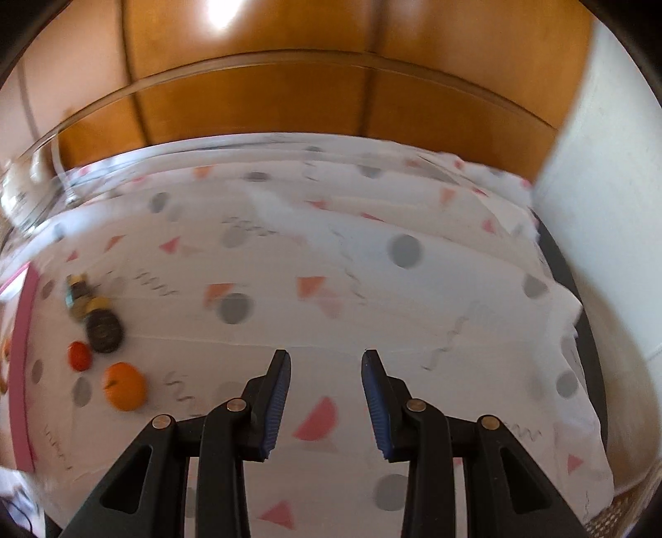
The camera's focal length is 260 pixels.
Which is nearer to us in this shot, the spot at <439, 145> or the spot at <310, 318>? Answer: spot at <310, 318>
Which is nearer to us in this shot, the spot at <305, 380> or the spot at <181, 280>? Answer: spot at <305, 380>
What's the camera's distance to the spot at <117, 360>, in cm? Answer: 16.4
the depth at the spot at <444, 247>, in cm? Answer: 20.3
